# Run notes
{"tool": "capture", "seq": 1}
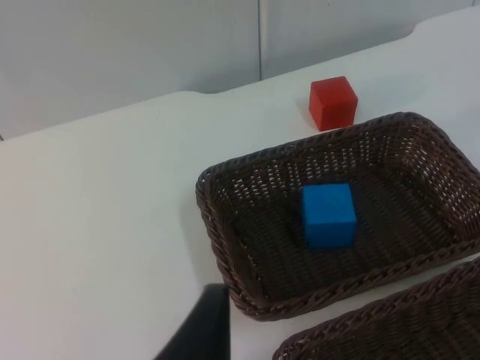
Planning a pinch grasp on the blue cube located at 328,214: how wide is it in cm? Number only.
5.4
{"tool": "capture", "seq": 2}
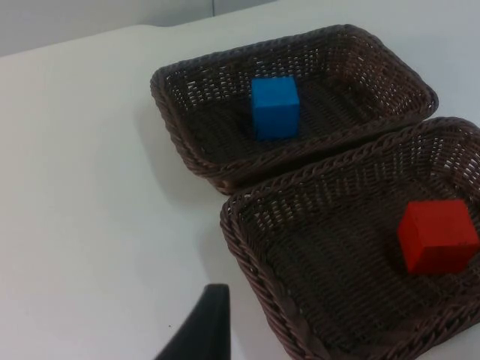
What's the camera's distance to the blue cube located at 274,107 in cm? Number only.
50.4
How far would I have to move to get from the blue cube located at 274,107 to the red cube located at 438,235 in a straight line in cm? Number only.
21.3
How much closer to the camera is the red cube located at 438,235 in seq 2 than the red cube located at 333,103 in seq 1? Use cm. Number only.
20.1
